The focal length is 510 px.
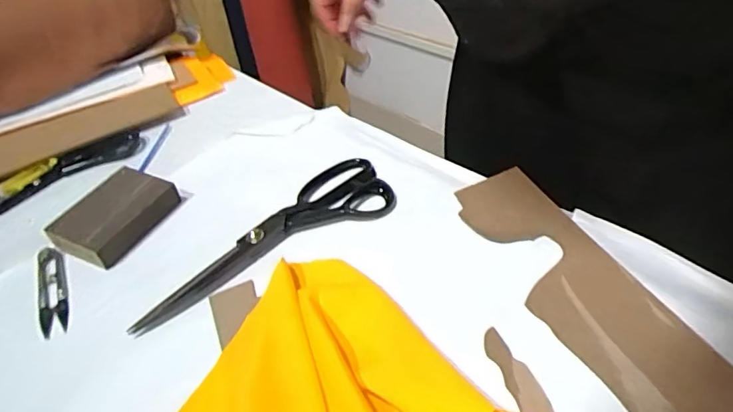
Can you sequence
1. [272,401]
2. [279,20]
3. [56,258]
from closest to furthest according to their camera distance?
[272,401] → [56,258] → [279,20]

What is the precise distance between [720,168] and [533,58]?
0.158 metres

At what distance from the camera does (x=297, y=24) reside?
5.789 feet

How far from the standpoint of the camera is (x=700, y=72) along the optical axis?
0.334m

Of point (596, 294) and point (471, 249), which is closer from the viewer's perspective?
point (596, 294)

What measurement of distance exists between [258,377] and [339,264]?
11.5 centimetres

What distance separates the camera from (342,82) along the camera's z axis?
6.082ft

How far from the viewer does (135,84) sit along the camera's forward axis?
0.677 metres

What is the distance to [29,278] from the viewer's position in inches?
18.60

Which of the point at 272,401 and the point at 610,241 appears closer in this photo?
the point at 272,401

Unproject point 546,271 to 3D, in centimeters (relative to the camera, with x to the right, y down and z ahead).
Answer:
(13.8, 5.0, 39.0)

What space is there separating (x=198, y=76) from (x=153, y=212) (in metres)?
0.282

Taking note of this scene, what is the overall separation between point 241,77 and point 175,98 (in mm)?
100

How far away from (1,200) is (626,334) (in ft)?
2.017

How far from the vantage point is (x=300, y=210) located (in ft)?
1.526

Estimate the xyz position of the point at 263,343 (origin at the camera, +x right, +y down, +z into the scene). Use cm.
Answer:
(-7.3, 9.7, 35.8)

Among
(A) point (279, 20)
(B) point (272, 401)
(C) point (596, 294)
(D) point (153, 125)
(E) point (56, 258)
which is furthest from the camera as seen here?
(A) point (279, 20)

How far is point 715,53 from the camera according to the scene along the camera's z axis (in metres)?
0.320

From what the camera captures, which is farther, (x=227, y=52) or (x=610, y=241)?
(x=227, y=52)

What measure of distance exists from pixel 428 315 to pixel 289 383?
112 mm

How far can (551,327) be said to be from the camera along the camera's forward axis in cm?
35.5

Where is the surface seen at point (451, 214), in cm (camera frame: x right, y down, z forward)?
(7.7, 0.8, 45.5)

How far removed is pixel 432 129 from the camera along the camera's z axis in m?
1.669
